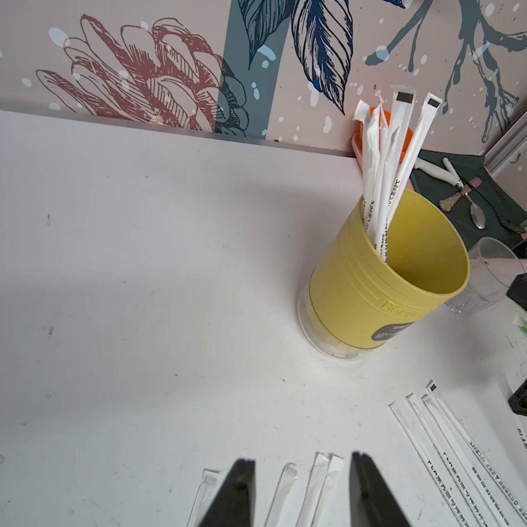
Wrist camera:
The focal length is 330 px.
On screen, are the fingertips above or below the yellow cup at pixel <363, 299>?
below
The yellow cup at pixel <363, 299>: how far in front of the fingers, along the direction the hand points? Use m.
0.185
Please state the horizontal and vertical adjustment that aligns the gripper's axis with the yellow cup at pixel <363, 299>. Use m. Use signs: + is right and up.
0.051, -0.051
